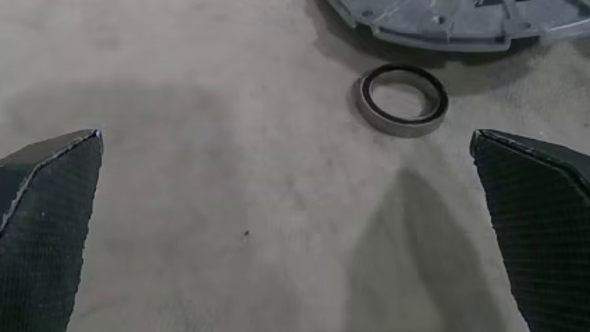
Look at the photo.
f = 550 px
### the tiny washer seen at (388, 124), width
Answer in a sentence.
The span of the tiny washer seen at (388, 124) from edge to edge is 0.8 inches.

### Where along the depth axis is the tiny washer seen at (388, 124), counting from the camera? Answer in a sentence.
From the look of it, the tiny washer seen at (388, 124) is 4.8 inches from the camera.

